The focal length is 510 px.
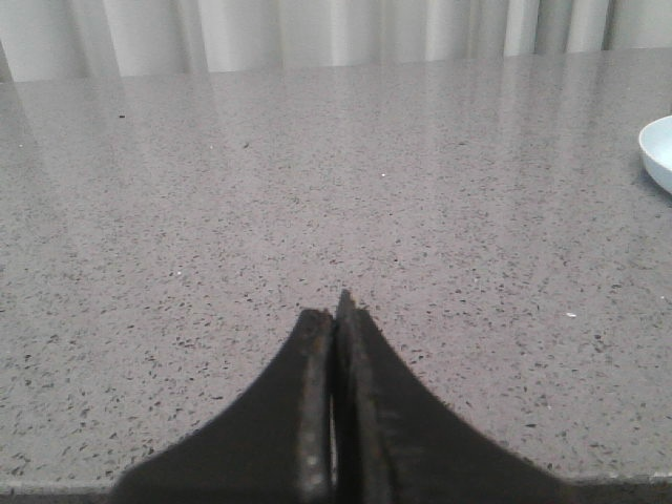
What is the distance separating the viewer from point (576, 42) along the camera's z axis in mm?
715

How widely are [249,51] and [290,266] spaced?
53.6 cm

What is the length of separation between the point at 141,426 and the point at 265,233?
0.139 metres

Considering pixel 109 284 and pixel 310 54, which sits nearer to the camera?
pixel 109 284

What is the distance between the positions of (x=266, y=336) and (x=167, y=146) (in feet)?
0.936

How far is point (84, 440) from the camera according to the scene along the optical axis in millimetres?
181

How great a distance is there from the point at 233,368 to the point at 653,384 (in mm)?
157

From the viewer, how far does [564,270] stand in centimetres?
25.4

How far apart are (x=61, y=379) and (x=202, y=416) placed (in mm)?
66

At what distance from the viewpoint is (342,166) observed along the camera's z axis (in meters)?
0.390

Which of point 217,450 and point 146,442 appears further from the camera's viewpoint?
point 146,442

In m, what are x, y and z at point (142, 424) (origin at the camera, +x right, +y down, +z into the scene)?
(-0.069, 0.070, 0.185)

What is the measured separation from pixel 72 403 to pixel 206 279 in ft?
0.281

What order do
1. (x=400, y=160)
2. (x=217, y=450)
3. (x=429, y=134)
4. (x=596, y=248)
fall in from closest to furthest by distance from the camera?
(x=217, y=450) < (x=596, y=248) < (x=400, y=160) < (x=429, y=134)

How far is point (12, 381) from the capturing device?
0.683 ft

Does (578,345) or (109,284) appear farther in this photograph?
(109,284)

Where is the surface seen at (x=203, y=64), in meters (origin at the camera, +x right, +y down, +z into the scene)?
(-0.192, -0.236, 0.745)

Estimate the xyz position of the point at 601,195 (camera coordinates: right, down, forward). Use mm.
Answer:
(163, -20, 321)

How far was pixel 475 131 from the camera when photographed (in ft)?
1.450

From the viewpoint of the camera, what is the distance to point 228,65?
0.724 m

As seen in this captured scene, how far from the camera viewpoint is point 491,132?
437 millimetres

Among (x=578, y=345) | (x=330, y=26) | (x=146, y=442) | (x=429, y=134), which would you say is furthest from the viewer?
(x=330, y=26)

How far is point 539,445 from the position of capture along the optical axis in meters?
0.169
